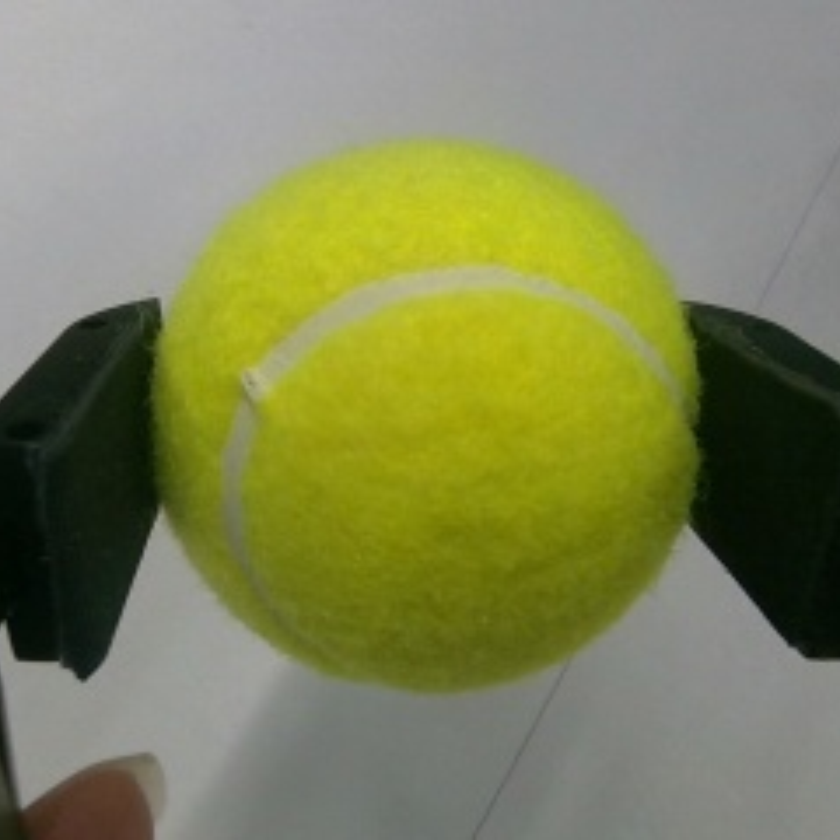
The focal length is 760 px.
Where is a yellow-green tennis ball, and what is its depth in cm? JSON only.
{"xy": [425, 369], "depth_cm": 7.9}
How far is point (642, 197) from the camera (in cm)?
27.0
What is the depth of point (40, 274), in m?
0.24
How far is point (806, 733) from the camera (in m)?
0.20
